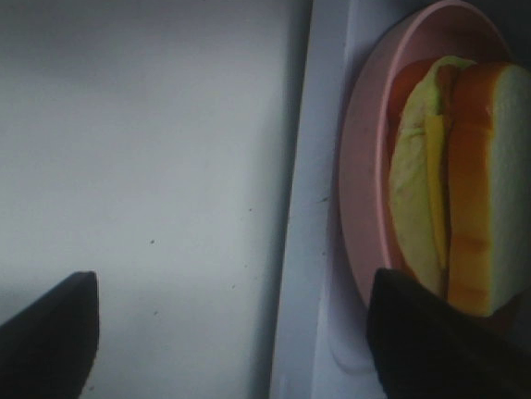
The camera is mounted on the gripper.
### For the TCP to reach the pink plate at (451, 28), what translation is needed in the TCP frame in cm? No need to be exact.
14 centimetres right, 6 centimetres up and 20 centimetres forward.

